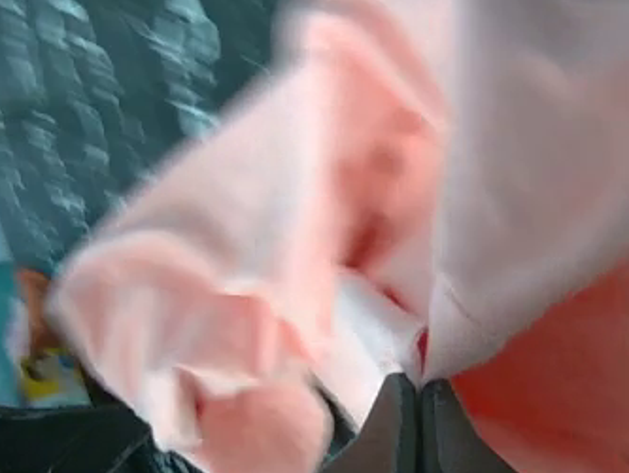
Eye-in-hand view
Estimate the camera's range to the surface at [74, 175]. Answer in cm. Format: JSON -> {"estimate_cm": 65.8}
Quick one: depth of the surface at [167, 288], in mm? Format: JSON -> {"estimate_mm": 334}
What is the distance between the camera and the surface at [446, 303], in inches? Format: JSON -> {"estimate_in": 6.7}
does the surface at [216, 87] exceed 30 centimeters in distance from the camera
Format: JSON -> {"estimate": true}
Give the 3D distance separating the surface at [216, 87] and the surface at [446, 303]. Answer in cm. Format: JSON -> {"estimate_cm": 30.2}
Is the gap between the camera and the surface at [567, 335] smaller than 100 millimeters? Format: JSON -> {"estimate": false}
